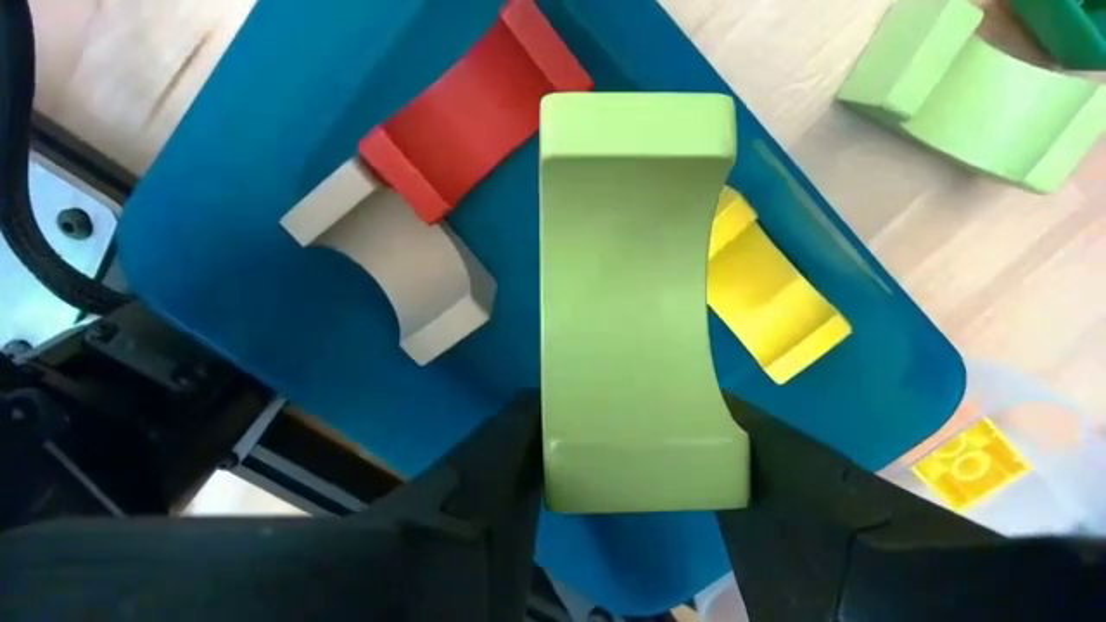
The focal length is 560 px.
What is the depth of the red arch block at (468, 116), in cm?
15.2
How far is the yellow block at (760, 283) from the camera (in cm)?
17.2
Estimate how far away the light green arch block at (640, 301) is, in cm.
8.1
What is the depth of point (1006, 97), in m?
0.161
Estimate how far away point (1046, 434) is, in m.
0.235
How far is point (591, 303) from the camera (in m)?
0.086
